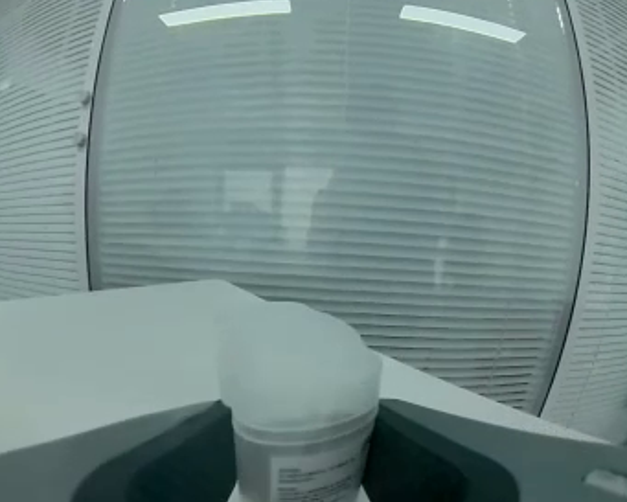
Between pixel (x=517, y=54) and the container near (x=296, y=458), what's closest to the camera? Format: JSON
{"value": "container near (x=296, y=458)"}

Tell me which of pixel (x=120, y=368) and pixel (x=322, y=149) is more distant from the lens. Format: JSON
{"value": "pixel (x=322, y=149)"}

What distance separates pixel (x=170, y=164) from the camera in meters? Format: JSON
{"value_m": 0.492}

